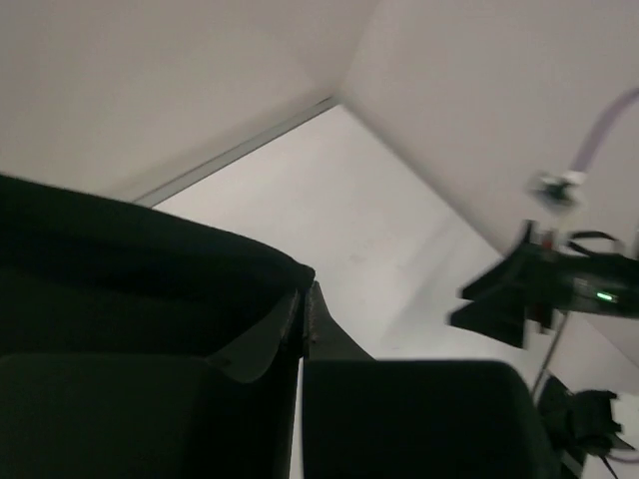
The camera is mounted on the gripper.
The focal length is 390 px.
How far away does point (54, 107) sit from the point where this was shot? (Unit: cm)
about 39 centimeters

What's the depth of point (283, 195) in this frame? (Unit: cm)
about 76 centimeters

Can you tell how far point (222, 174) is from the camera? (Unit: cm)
about 74 centimeters

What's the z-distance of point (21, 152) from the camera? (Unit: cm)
about 40 centimeters

